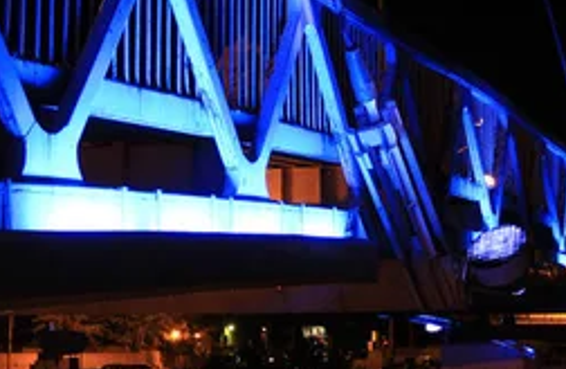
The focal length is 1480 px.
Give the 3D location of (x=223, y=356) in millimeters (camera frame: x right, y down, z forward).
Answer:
(-1460, 4229, 36680)

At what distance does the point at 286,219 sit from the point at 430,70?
26.5 ft

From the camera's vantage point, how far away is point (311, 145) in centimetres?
2101

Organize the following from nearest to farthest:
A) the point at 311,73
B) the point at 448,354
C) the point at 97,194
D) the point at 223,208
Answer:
1. the point at 97,194
2. the point at 223,208
3. the point at 311,73
4. the point at 448,354

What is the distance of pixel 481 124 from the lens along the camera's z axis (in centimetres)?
3086

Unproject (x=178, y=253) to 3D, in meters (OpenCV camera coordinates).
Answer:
(-1.11, 0.73, 15.83)

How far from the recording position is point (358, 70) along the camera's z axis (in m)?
21.9

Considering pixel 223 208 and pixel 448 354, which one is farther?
pixel 448 354

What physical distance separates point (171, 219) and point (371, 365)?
1877 inches

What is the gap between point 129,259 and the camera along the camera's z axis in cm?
1474

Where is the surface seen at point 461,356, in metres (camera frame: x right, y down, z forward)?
(4.63, 4.46, 38.34)

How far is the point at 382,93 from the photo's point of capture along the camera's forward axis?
74.5ft

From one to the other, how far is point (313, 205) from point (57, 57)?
7.15 metres

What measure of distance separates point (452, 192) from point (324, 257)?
7.22 metres

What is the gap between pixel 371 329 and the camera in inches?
2617

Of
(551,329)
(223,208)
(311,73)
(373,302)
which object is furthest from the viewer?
(551,329)

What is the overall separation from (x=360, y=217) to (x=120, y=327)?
127 feet

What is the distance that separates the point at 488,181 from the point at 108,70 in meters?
16.1

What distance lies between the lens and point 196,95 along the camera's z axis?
17423 millimetres

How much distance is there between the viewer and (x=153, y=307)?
25.9m

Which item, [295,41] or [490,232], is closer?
[295,41]

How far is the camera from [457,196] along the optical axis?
2794 centimetres

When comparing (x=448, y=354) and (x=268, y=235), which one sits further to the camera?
(x=448, y=354)
